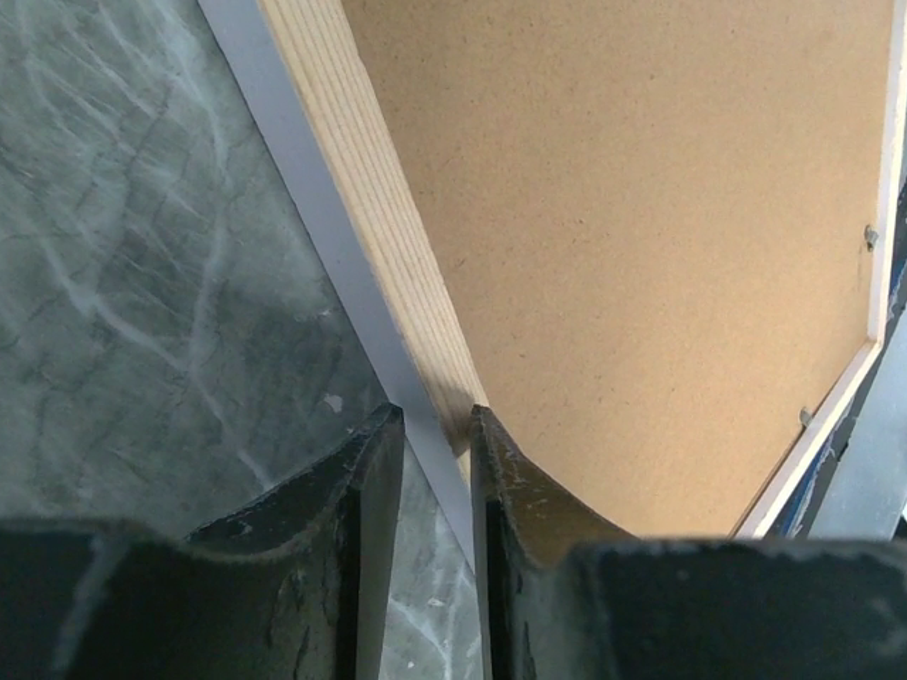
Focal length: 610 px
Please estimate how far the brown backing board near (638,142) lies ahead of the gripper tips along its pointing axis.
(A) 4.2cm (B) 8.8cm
(B) 8.8cm
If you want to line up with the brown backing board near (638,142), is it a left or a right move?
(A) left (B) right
(B) right
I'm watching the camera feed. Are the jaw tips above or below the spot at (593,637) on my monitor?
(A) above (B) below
(A) above
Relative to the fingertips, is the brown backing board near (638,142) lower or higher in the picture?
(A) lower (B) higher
(B) higher
